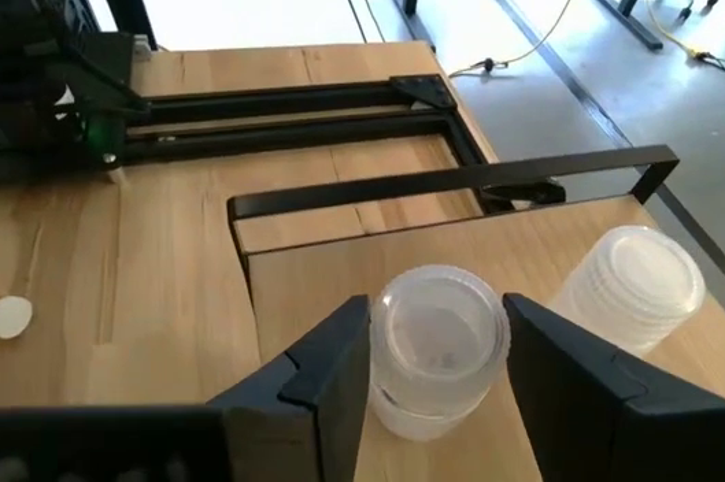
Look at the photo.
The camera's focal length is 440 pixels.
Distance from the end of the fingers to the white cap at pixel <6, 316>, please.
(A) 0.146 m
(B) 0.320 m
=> (B) 0.320 m
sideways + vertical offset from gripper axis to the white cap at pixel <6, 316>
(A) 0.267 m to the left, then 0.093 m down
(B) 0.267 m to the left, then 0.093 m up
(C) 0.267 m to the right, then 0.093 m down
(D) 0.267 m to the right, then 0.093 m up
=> (A) 0.267 m to the left, then 0.093 m down
